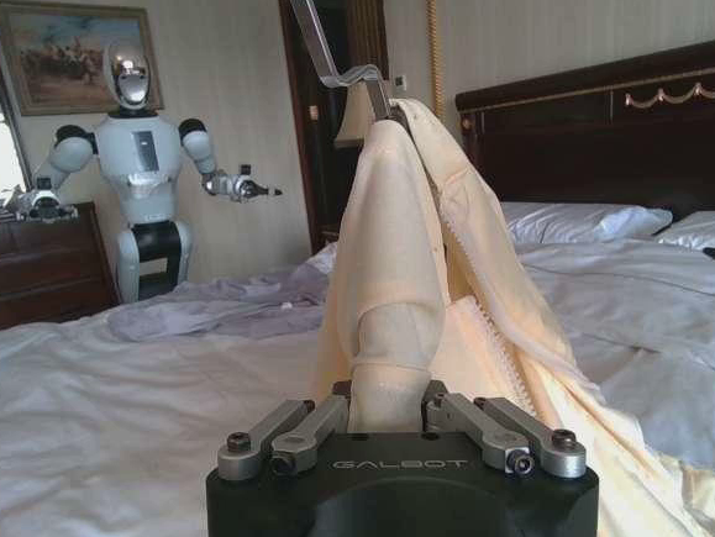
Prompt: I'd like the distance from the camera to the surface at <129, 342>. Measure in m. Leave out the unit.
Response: 1.14

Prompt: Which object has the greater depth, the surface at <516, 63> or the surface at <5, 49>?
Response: surface at <5, 49>

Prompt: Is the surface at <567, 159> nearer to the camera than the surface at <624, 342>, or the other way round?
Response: surface at <624, 342>

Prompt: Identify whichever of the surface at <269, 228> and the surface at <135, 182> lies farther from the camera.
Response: surface at <269, 228>

